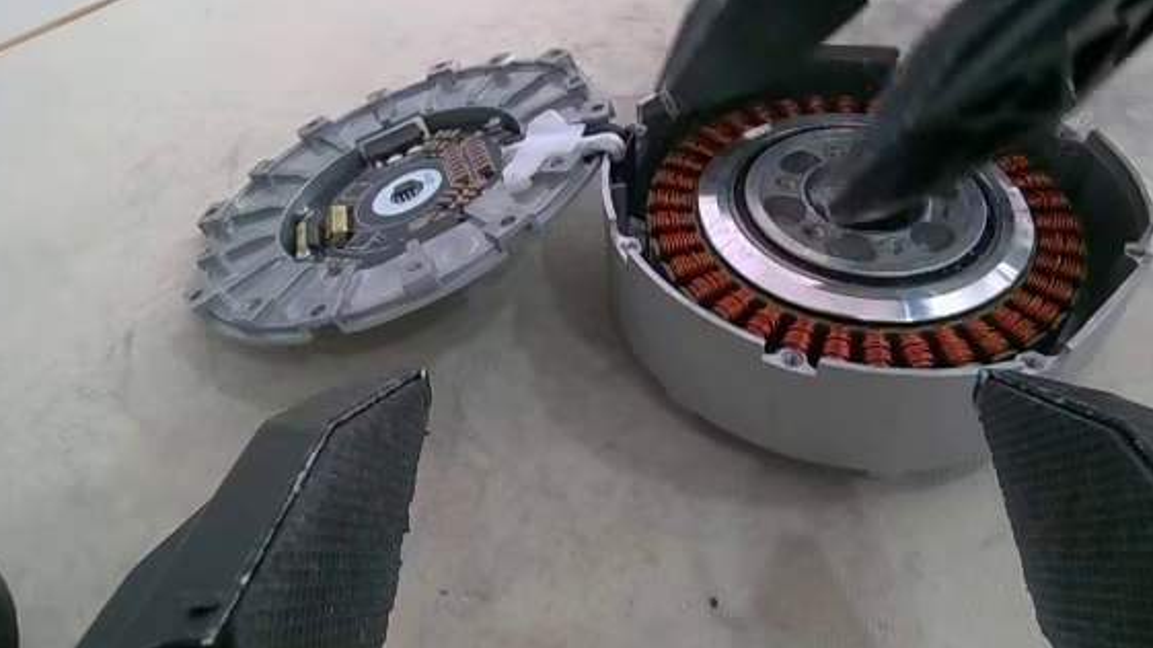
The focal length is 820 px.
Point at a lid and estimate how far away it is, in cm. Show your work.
Pixel: (397, 202)
Opposite edges: (187, 295), (609, 105)
Span in the image = √((609 - 187)² + (295 - 105)²) = 463 px
Physical span ≈ 8.6 cm
Depth = focal length × physical span / span in the image = 820 × 8.6 / 463 = 15.2 cm
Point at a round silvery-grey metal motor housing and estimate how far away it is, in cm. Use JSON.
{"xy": [882, 422], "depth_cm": 11.6}
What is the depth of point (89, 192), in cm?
18.8
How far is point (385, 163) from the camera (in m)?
0.18
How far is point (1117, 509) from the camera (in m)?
0.07
